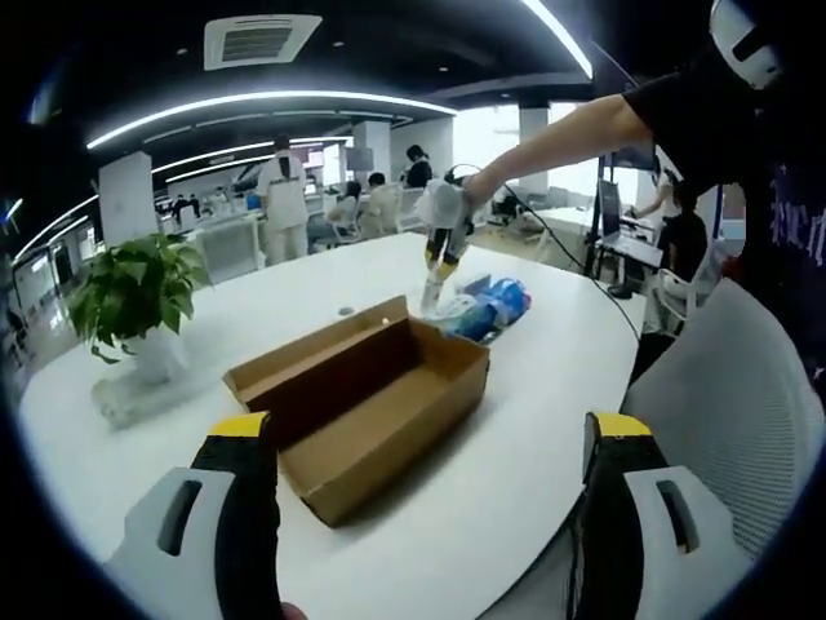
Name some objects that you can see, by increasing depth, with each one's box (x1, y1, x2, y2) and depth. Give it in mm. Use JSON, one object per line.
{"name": "brown cardboard box", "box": [225, 297, 489, 526], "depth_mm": 378}
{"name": "blue plastic package", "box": [448, 304, 497, 342], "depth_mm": 509}
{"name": "blue plastic package", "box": [476, 279, 530, 329], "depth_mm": 590}
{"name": "laptop", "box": [598, 180, 662, 269], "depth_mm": 915}
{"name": "gray mesh chair", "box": [395, 189, 425, 234], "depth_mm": 3333}

